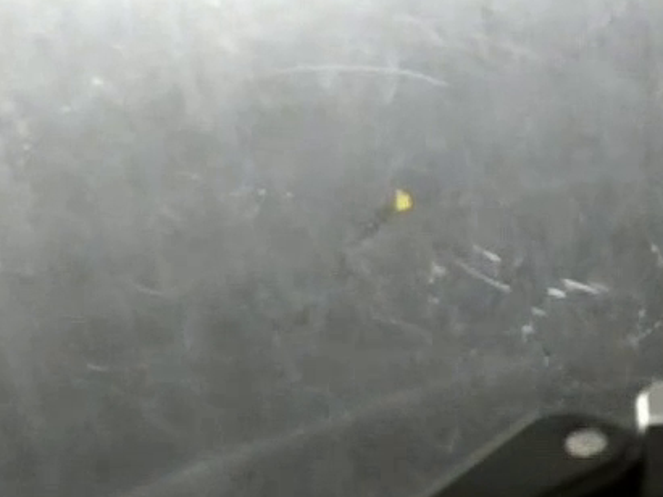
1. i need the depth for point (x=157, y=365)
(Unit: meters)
0.250m
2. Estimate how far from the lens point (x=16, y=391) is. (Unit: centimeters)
26.1cm
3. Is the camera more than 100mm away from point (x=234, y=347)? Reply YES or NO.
YES
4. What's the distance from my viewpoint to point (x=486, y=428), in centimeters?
23.0cm
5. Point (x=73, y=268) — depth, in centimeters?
25.2cm
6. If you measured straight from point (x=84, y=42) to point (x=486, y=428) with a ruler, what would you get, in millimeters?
107mm
